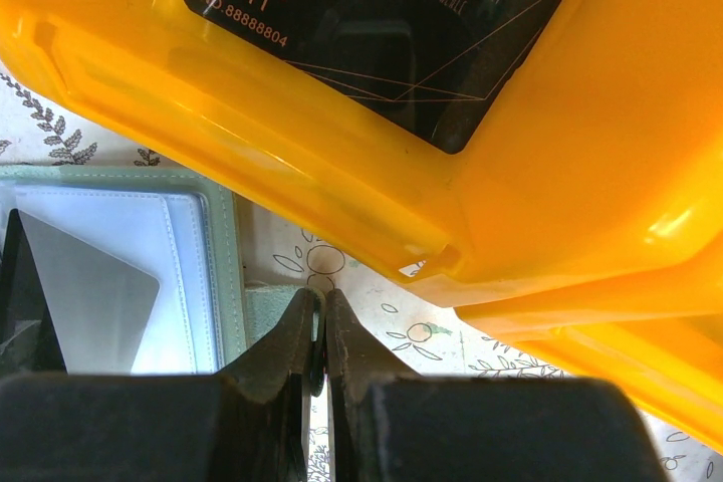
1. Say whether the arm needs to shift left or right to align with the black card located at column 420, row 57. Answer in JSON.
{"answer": "right"}
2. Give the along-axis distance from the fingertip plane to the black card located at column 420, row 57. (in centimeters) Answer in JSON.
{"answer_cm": 3.0}
